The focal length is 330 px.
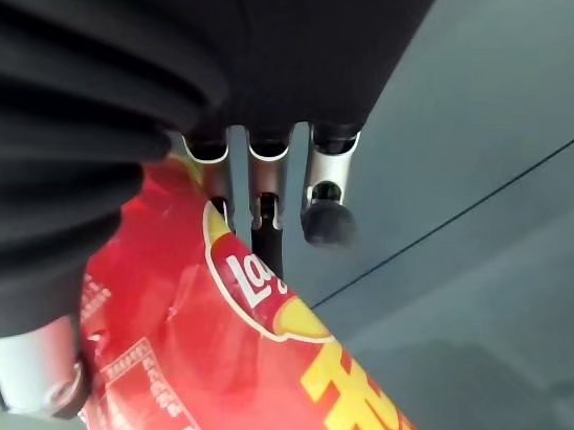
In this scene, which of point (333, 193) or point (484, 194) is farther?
point (484, 194)

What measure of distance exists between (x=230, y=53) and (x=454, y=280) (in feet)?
0.860

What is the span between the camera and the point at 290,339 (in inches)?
3.71

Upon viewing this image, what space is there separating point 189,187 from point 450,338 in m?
0.260

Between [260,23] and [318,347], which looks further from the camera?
[318,347]

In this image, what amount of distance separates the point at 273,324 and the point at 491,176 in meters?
0.229

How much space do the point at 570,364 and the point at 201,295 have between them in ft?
0.965

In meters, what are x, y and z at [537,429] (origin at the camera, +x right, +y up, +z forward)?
(0.195, -0.168, 0.264)

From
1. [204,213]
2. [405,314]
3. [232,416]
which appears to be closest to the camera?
[232,416]

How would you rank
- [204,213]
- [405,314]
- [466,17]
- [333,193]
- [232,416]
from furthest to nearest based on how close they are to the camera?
[405,314] > [466,17] > [333,193] > [204,213] > [232,416]

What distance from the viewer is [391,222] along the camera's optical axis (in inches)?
11.09

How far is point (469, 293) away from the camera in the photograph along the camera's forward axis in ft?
0.883

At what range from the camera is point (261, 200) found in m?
0.143

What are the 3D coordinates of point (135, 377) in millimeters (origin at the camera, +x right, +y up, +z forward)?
(-43, -46, 87)

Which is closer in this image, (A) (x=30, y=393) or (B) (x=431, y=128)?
(A) (x=30, y=393)

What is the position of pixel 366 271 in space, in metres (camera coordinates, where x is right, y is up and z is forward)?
(0.068, -0.049, 0.292)

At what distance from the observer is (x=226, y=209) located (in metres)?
0.136

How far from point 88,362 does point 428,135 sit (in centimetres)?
26.3

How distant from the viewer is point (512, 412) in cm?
26.9

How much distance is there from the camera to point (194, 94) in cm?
6.9

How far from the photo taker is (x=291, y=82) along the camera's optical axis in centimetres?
8.2

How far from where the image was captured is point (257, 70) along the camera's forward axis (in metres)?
0.076

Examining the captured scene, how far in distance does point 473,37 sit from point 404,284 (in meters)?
0.186
